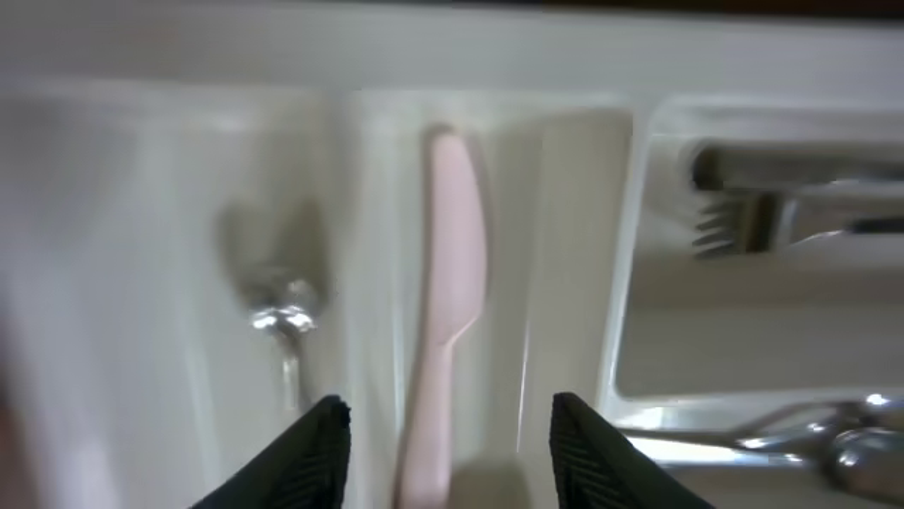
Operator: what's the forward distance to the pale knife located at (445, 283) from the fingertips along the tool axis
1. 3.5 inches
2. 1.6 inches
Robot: 1
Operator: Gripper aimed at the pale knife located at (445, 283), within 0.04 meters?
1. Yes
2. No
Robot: 1
